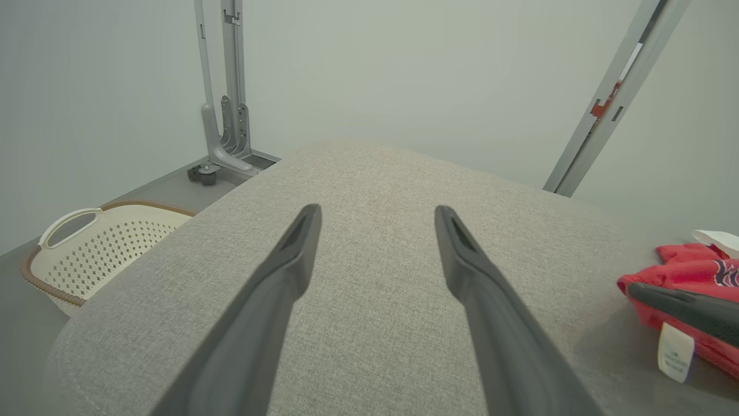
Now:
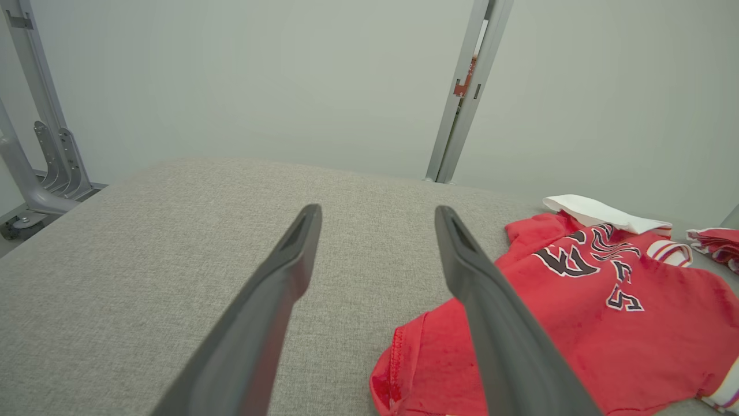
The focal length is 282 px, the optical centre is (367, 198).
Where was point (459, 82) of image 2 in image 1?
[599, 102]
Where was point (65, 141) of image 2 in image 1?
[241, 114]
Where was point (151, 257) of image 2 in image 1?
[351, 201]
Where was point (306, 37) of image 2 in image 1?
[452, 48]
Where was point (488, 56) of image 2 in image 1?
[636, 81]
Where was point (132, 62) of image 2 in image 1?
[305, 59]
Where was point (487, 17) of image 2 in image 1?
[642, 40]
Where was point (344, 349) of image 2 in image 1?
hidden
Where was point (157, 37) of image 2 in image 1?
[329, 40]
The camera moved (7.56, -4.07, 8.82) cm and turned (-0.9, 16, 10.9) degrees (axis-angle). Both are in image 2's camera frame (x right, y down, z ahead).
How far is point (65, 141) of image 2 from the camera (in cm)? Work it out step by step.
Same point in image 1: (241, 114)
Lens distortion: too large to triangulate
Depth ≈ 72.2 cm
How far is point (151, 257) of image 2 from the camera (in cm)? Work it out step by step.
Same point in image 1: (351, 201)
Lens distortion: small
With the camera's turn undone = (351, 201) rotated by (0.9, -16, -10.9) degrees = (270, 208)
Disparity in x = 270 - 151 = 119 px
Pixels from centre = 270 - 367 = -97 px
Depth = (focal length × move right - pixels from centre × move ahead) / disparity = (282 × 7.56 - (-97) × 8.82) / 119 = (2131.92 - (-855.54)) / 119 = 2987.46 / 119 = 25.1 cm
